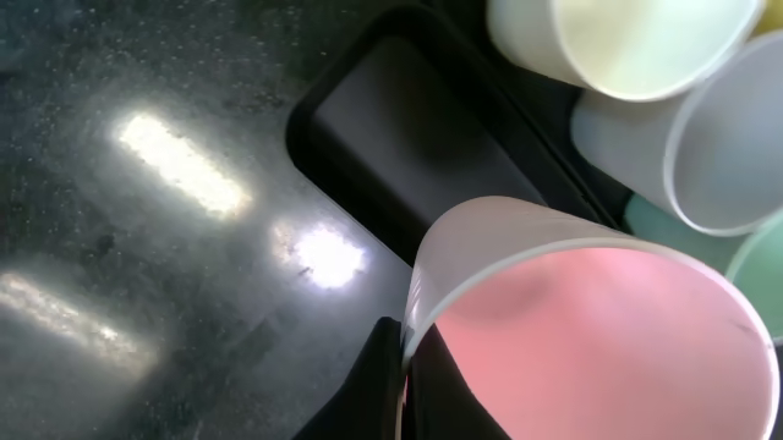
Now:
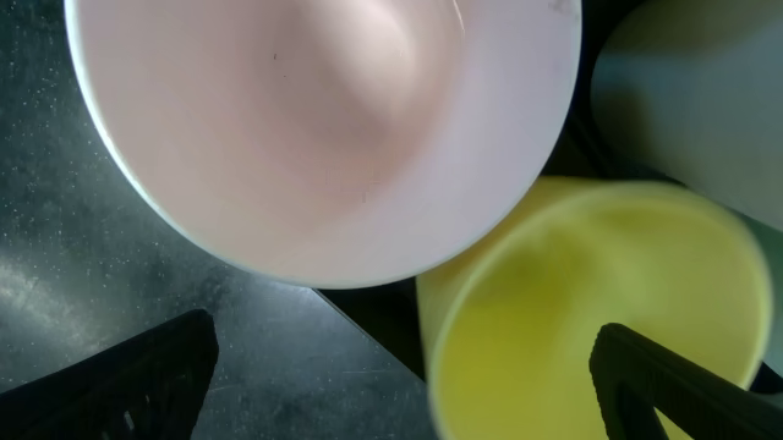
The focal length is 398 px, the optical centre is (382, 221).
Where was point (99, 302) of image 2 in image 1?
[246, 292]
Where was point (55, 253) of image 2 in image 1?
[220, 260]
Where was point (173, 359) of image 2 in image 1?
on the gripper
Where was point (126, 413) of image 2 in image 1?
on the gripper
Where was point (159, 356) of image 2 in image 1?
on the gripper
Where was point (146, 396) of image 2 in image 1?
on the gripper
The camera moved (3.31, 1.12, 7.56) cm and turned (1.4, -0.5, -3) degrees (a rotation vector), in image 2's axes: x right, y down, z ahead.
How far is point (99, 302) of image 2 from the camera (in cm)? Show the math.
In image 1: (246, 292)
Lens distortion: small
Without the rotation = (246, 292) rotated by (-1.4, 0.5, 3) degrees = (245, 295)
Disparity in x = 245 - 99 = 146 px
Pixels from centre = 245 - 382 = -137 px
Depth = (focal length × move right - pixels from centre × move ahead) / disparity = (398 × 3.31 - (-137) × 7.56) / 146 = (1317.38 - (-1035.72)) / 146 = 2353.1 / 146 = 16.1 cm
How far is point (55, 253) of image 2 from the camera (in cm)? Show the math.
In image 1: (220, 260)
Lens distortion: small
Without the rotation = (220, 260) rotated by (-1.4, 0.5, 3) degrees = (222, 261)
Disparity in x = 222 - 55 = 167 px
Pixels from centre = 222 - 382 = -160 px
Depth = (focal length × move right - pixels from centre × move ahead) / disparity = (398 × 3.31 - (-160) × 7.56) / 167 = (1317.38 - (-1209.6)) / 167 = 2526.98 / 167 = 15.1 cm
